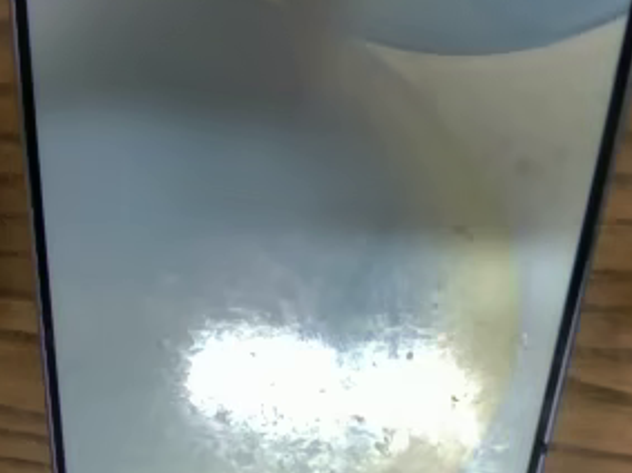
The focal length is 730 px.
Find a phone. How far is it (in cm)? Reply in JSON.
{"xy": [331, 16], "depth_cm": 9.4}
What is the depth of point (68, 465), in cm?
12.2
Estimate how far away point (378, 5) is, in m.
0.093
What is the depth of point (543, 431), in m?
0.117
